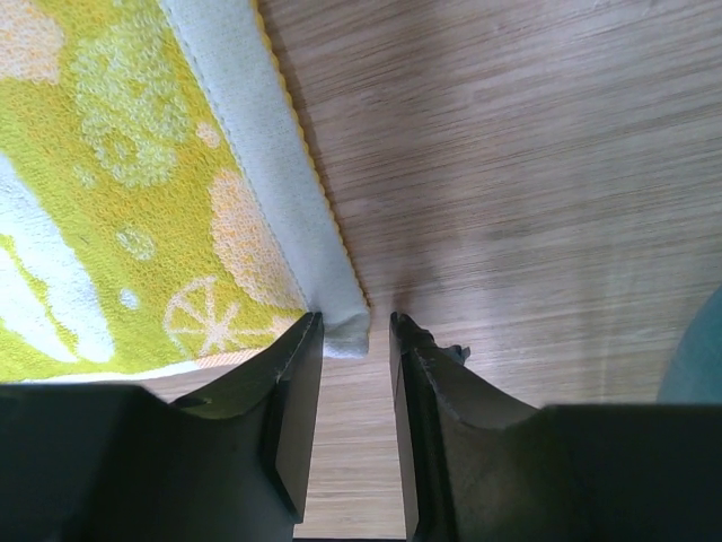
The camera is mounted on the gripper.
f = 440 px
Roughly how much farther back than the surface at (274, 44) is the surface at (642, 296)? Tell me briefly. -> Around 1.2 inches, I think.
Depth estimate for the surface at (634, 119), please. Tell me briefly. -> Close to 4.0 inches.
How distant is the surface at (521, 132) from the surface at (642, 296)? Tell me briefly. -> About 2.6 inches, straight-line.
Does the gap between the lens and the surface at (325, 260) exceed 11 inches? -> No.
Looking at this photo, what's the depth of the surface at (69, 267)? Tell me briefly. -> 5.7 inches, roughly.
At what distance from the camera does the surface at (521, 132) appear? Answer in a sentence. -> That's 4.2 inches.
